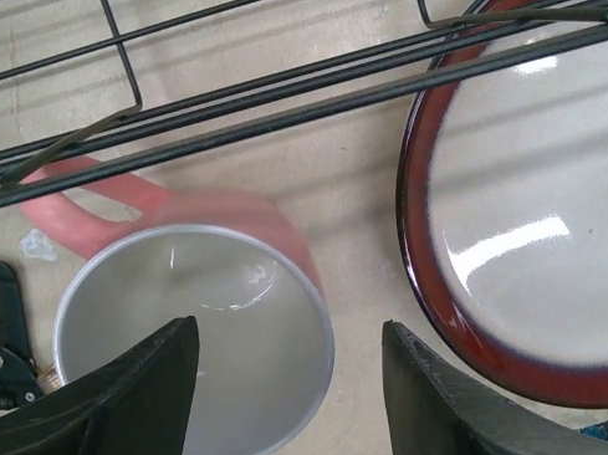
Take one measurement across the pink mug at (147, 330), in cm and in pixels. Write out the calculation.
True span ≈ 8.0 cm
Edge pixels: (53, 355), (320, 285)
Span in the image = √((320 - 53)² + (355 - 285)²) = 276 px
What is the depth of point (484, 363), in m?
0.238
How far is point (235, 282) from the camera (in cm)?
24.5
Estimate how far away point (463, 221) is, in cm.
23.6
